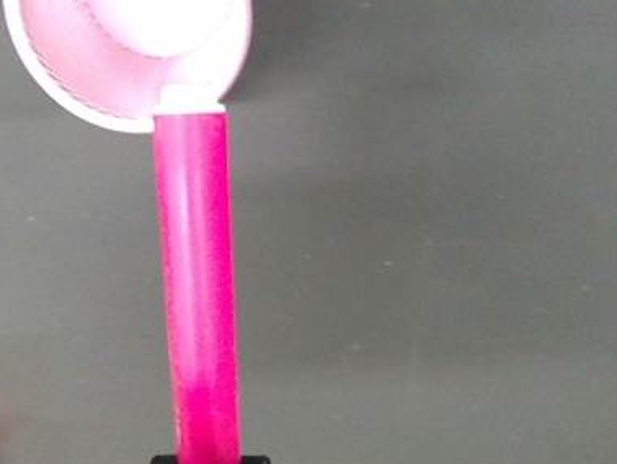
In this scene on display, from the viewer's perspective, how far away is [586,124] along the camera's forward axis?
1.262 ft

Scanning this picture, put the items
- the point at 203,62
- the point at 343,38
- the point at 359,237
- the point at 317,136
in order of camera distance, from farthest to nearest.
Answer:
the point at 359,237 → the point at 317,136 → the point at 343,38 → the point at 203,62

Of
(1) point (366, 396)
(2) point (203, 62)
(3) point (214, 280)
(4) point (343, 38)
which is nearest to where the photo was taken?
(3) point (214, 280)

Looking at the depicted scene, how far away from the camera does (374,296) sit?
42.9 centimetres

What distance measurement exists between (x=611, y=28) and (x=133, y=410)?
1.293 feet

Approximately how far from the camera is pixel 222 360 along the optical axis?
13.5 cm

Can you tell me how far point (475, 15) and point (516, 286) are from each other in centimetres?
18.1

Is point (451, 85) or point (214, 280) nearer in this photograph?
point (214, 280)

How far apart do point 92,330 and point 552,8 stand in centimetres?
34.0

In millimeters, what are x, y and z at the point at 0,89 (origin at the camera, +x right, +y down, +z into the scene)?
(-170, -79, 342)

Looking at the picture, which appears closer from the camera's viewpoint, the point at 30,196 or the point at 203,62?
the point at 203,62

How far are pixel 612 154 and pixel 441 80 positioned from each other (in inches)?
4.63

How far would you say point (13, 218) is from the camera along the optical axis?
378 millimetres

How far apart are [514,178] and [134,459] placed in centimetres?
35.2

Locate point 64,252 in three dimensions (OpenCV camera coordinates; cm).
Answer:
(-15.6, 1.3, 39.2)

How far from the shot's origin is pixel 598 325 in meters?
0.458

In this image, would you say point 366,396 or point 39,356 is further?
point 366,396

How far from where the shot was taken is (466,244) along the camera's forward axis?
1.366 ft

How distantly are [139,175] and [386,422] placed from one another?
0.268 meters

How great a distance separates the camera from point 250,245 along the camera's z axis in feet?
1.322

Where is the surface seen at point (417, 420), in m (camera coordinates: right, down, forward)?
(0.084, 0.146, 0.489)

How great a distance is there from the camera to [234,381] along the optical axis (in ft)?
0.456

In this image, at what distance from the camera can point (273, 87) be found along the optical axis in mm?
357
